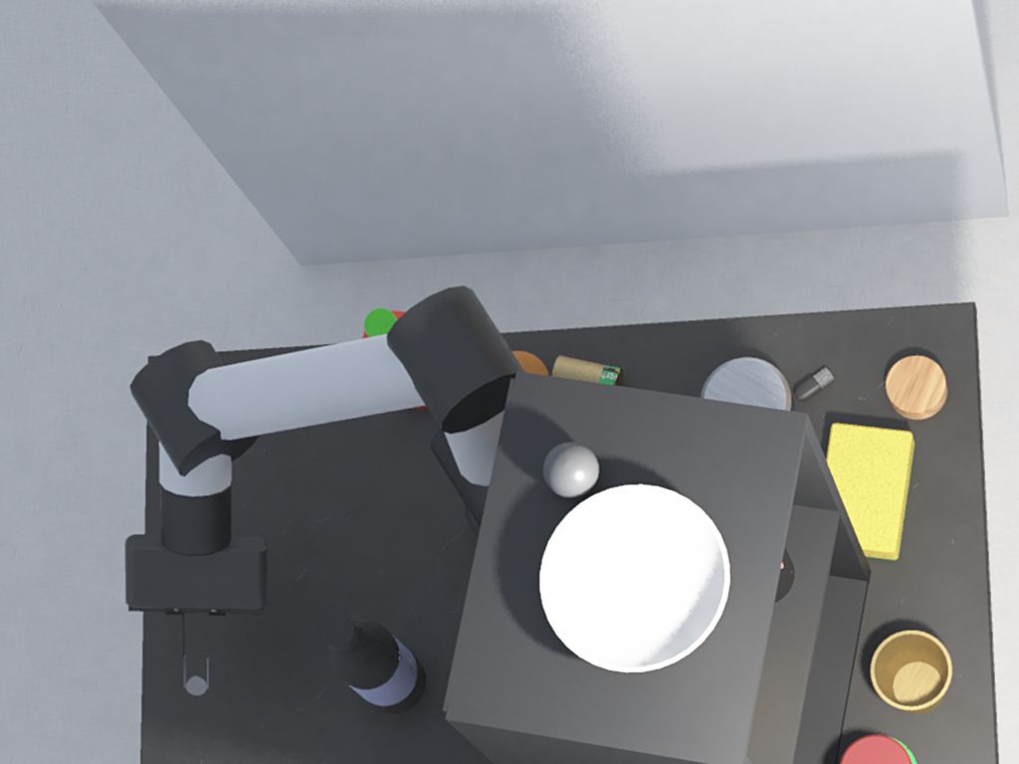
Which object, the bowl seen at (634,578) or the plug seen at (812,385), has more distance to the camera?
The plug.
If I'm looking through this camera, how far away is the cylinder seen at (917,387)? Roughly is fine.
3.3m.
If I'm looking through this camera, how far away is the spot at pixel (885,486)? Roughly is fine.
3.3m.
How far is the sponge seen at (873,483) from me, looking through this camera? Roughly is fine.
3.3m.
Quick one: depth of the spot at pixel (834,731)? Roughly is fine.
3.2m.
The spot at pixel (924,643) closer than the spot at pixel (246,123)? Yes or no?
Yes.
